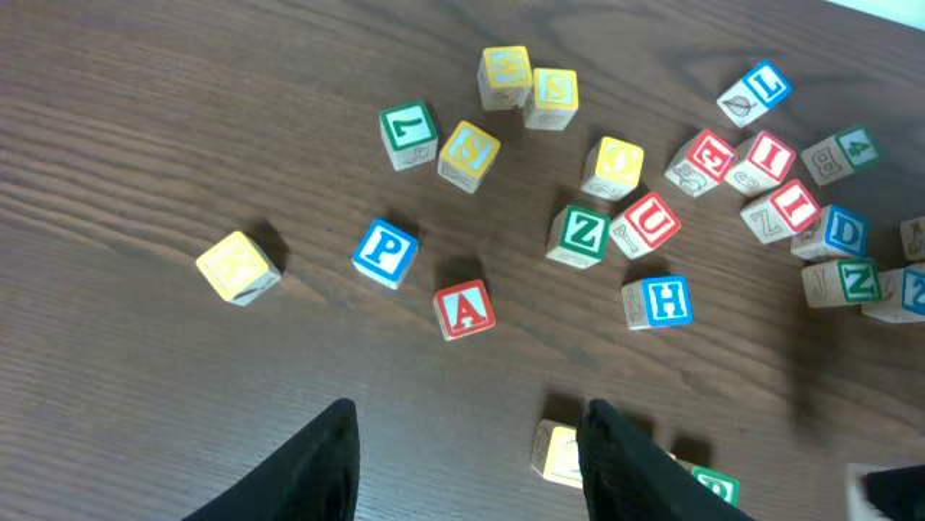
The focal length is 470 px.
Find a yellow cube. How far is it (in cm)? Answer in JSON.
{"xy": [614, 158], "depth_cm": 31.0}
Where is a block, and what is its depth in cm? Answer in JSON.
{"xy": [236, 267], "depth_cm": 26.7}
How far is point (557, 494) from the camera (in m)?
0.292
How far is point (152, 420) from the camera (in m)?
0.273
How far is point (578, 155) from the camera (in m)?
0.341
